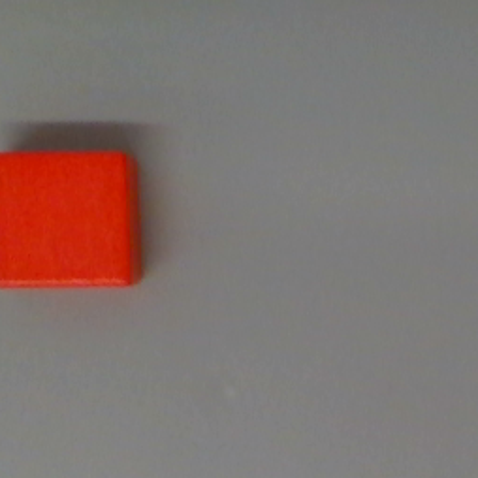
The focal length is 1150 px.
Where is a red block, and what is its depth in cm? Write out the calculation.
Pixel: (64, 221)
Edges: (62, 150), (64, 286)
Apparent span = √((64 - 62)² + (286 - 150)²) = 136 px
Physical span ≈ 4.4 cm
Depth = focal length · physical span / apparent span = 1150 · 4.4 / 136 = 37.2 cm
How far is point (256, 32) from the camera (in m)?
0.40
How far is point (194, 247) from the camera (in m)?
0.40
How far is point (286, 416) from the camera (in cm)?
40.5
